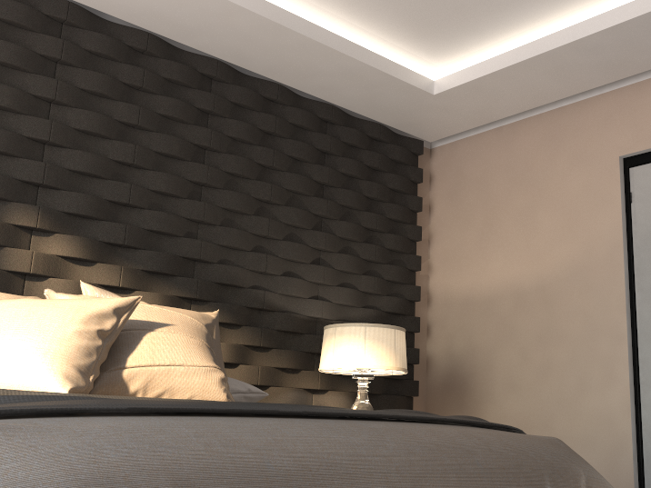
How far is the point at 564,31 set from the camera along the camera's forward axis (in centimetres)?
395

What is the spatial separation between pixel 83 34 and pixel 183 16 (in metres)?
0.47

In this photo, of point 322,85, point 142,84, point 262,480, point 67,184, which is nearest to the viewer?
point 262,480

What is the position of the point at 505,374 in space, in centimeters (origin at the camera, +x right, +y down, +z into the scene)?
(106, 78, 465)

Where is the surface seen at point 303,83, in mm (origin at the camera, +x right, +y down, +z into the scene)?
(-123, -920, 4602)

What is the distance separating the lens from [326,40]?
4.14 meters

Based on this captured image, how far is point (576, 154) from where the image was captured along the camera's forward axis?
4.52m

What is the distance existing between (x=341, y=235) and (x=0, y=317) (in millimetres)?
2433

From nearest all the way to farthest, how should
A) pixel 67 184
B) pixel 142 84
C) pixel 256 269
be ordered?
pixel 67 184
pixel 142 84
pixel 256 269

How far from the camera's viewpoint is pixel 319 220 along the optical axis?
4.71m

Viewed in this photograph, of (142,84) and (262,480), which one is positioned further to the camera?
(142,84)

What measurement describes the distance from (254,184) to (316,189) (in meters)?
0.45

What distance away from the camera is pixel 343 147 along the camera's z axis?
4.89 meters

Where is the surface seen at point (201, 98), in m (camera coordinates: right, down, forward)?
(-0.64, -0.76, 4.28)

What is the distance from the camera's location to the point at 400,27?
14.0 ft

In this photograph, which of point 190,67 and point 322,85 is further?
point 322,85

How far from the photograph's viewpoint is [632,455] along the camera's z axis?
12.9 ft

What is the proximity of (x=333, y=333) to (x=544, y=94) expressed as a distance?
6.07 feet

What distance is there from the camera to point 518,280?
4695mm

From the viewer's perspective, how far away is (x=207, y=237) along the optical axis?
4.20 meters

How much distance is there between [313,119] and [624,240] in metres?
1.91

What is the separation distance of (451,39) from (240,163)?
1.34 metres
